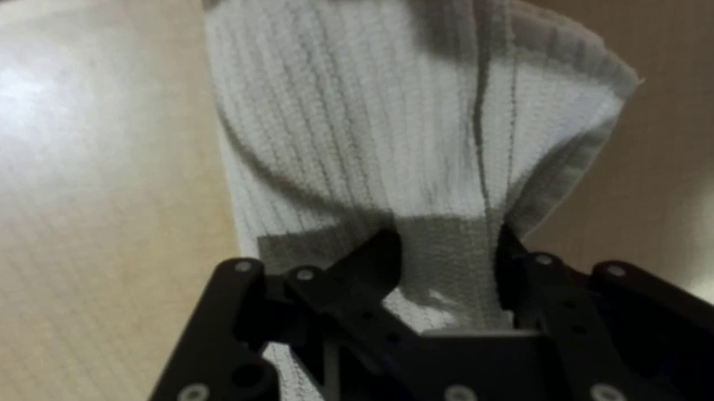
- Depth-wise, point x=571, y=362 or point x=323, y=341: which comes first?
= point x=571, y=362
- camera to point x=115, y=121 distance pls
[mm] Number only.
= 143
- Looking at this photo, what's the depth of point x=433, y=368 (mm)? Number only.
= 75
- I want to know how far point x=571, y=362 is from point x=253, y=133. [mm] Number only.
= 101
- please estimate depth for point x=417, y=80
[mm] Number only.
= 122
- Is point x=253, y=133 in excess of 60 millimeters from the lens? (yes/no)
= yes
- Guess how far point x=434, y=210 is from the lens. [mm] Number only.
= 137
